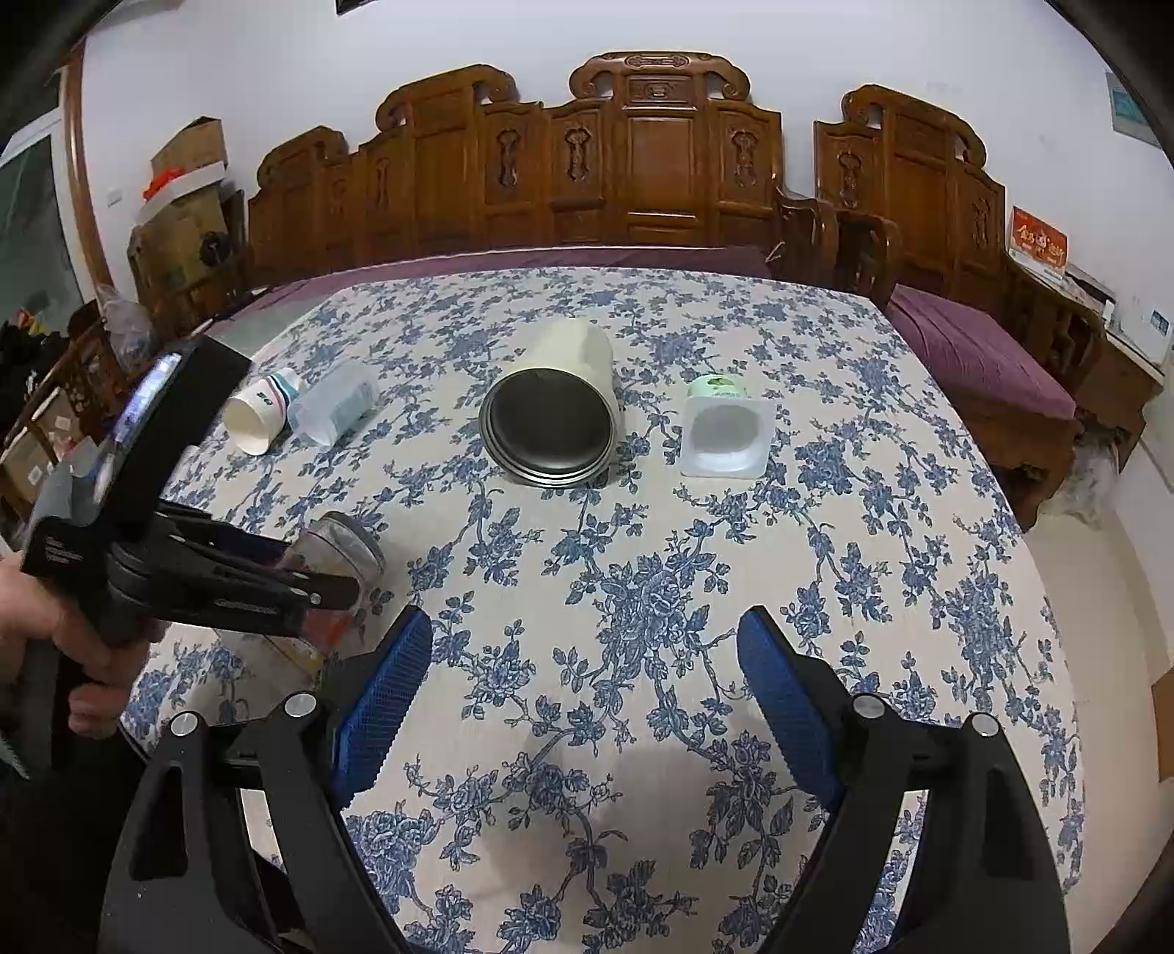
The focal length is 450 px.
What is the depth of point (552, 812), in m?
0.169
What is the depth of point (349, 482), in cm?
33.8
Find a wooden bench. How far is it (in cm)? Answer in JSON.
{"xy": [660, 161], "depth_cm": 103.3}
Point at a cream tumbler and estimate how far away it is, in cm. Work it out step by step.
Position in the image: (560, 411)
Edge pixels: (479, 415), (616, 396)
Size in pixels = √((616 − 479)² + (415 − 396)²) = 138 px
Real size ≈ 9.0 cm
Distance from the camera = focal length × real size / size in pixels = 450 × 9.0 / 138 = 29.3 cm
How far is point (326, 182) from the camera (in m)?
1.221
